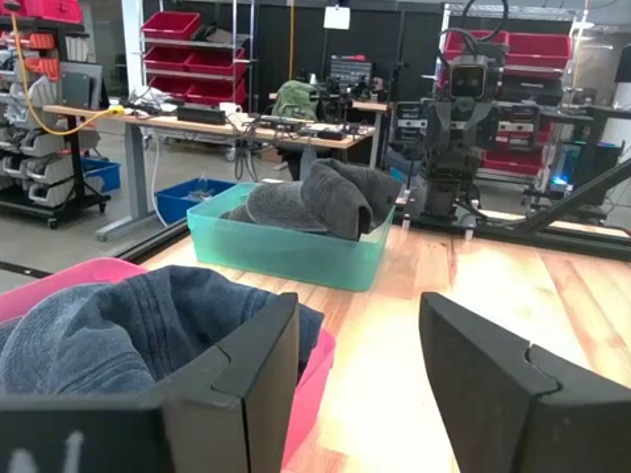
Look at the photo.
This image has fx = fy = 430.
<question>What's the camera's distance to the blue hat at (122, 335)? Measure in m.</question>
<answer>0.22 metres</answer>
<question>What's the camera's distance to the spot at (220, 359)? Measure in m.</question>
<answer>0.07 metres</answer>
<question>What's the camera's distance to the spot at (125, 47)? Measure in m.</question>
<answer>4.95 metres</answer>
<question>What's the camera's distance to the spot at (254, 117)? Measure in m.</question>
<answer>2.46 metres</answer>
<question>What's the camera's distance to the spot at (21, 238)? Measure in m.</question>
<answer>2.66 metres</answer>
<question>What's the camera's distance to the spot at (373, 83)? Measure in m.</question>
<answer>3.98 metres</answer>
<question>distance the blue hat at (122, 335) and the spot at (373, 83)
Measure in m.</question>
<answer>4.09 metres</answer>
